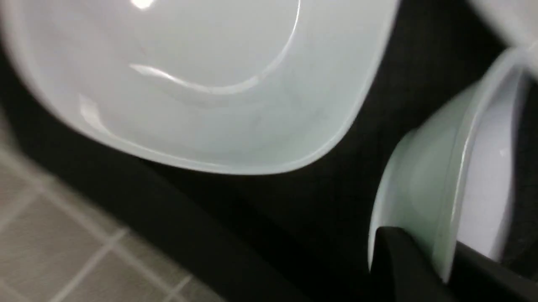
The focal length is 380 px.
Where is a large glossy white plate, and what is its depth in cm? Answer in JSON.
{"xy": [215, 85], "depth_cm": 15.5}
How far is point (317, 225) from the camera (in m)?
0.18
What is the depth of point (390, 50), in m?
0.17
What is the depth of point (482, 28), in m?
0.17
